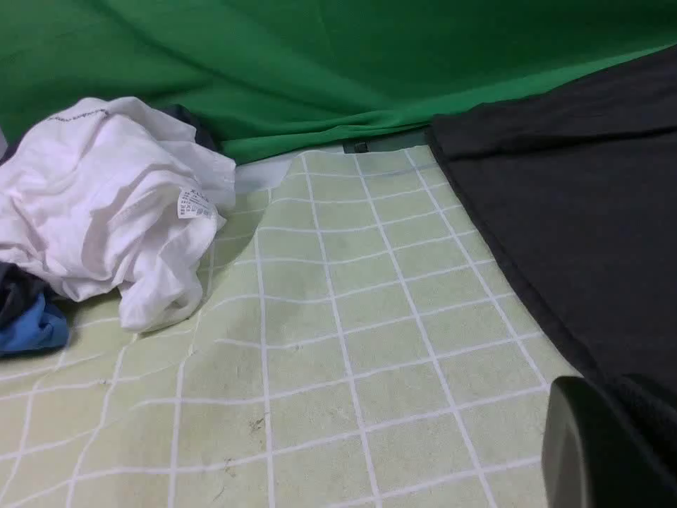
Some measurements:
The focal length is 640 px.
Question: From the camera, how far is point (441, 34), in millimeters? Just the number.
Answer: 607

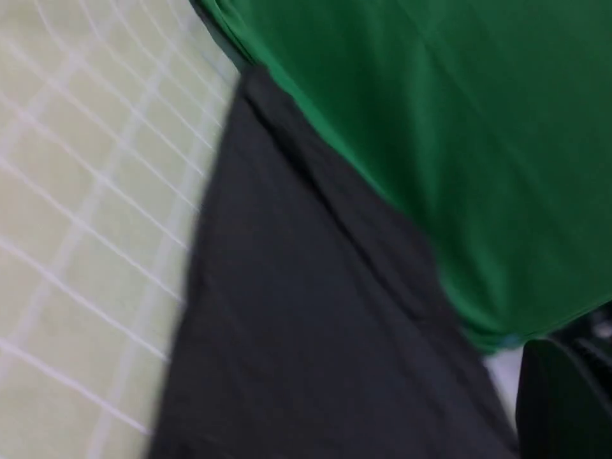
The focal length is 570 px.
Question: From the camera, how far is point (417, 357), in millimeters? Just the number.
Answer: 587

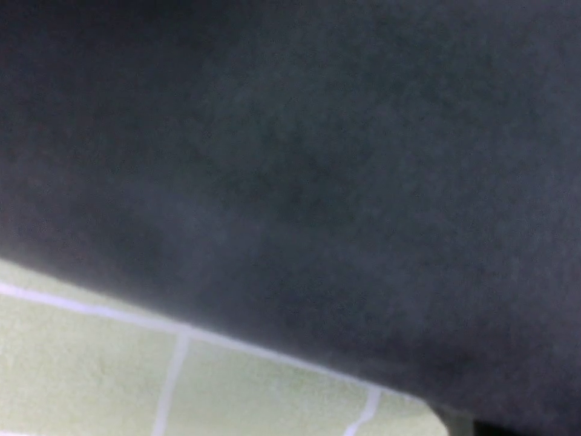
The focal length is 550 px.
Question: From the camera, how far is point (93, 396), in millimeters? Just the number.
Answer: 141

